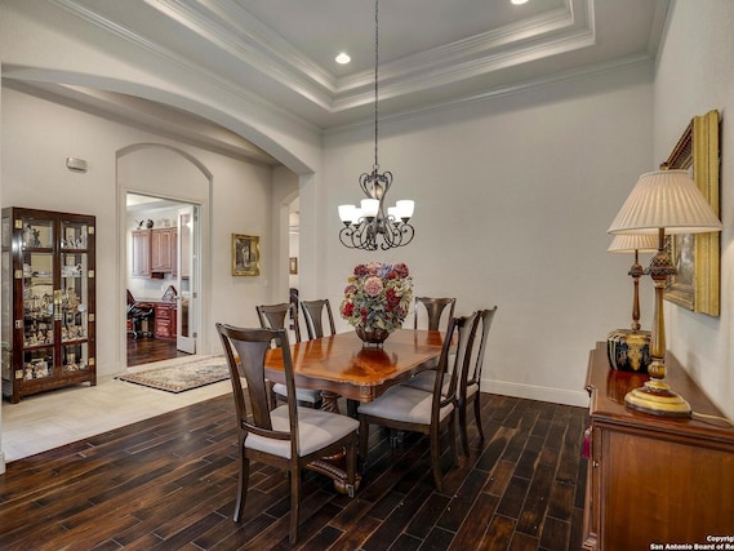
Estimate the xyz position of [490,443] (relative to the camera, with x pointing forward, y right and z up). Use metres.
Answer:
(3.22, 0.94, -1.28)

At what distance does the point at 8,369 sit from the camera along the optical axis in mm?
3932

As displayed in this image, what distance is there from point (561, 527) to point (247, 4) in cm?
412

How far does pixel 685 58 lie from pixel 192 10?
3306mm

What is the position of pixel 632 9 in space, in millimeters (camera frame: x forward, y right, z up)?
(3157, 1958, 1965)

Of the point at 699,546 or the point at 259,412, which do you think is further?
the point at 259,412

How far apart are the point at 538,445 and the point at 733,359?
1978 mm

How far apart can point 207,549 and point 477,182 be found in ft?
13.1

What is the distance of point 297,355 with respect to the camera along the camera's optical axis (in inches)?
109

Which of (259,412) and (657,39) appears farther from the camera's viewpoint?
(657,39)

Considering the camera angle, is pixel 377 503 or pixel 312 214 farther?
pixel 312 214

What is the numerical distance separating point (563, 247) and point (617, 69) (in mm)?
1669

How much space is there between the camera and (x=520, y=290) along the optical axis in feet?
14.1

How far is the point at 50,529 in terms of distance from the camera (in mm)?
2046

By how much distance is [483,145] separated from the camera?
14.8ft

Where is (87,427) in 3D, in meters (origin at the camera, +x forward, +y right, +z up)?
(3.38, -2.36, -1.28)

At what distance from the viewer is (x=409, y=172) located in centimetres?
491

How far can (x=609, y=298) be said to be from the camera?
3917 mm

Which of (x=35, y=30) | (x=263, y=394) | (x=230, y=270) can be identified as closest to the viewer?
(x=263, y=394)

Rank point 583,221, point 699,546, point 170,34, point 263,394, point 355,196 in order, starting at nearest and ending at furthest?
1. point 699,546
2. point 263,394
3. point 170,34
4. point 583,221
5. point 355,196

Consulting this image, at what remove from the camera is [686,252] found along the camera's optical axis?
6.74 feet

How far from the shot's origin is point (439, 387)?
2.48 metres

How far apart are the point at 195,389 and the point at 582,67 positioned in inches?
201
